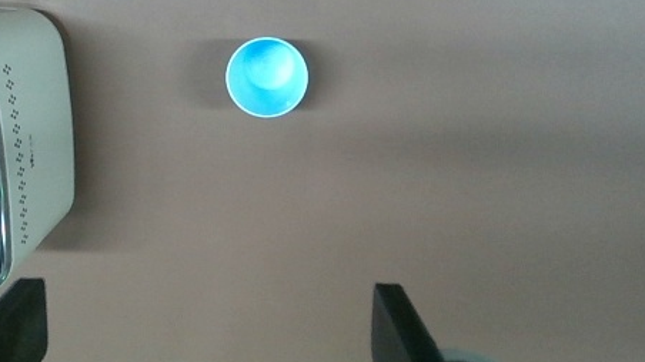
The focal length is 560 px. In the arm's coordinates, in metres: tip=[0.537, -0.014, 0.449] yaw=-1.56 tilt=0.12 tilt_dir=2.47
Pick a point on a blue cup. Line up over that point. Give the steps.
Blue cup: pixel (267, 70)
Where the gripper would land: (266, 89)
Gap right in the picture ≈ 0.001 m
Gap up in the picture ≈ 0.020 m
Picture right, in the arm's axes = (cos(yaw), sin(yaw)) = (cos(-1.56), sin(-1.56)) = (0.011, -1.000)
Picture up, in the arm's axes = (-sin(yaw), cos(yaw)) = (1.000, 0.011)
Move = gap right × picture right + gap up × picture up = 0.001 × (0.011, -1.000) + 0.020 × (1.000, 0.011) = (0.020, -0.001) m
Goal = tip + move = (0.537, -0.014) + (0.020, -0.001) = (0.557, -0.015) m
Distance to move = √(0.020² + (-0.001)²) = 0.02002 m
Lined up to begin with (within 0.02 m)? 0.02002 ≥ 0.02, so no
